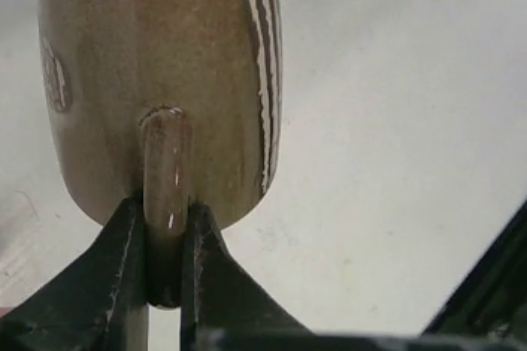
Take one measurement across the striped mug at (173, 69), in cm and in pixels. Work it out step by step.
Physical span ~ 5.7 cm
Edge pixels: (46, 79), (281, 62)
Span in pixels = sqrt((281 - 46)**2 + (79 - 62)**2) = 236 px
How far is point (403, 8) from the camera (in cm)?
42.2
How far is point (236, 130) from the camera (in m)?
0.141
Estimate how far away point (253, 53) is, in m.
0.133
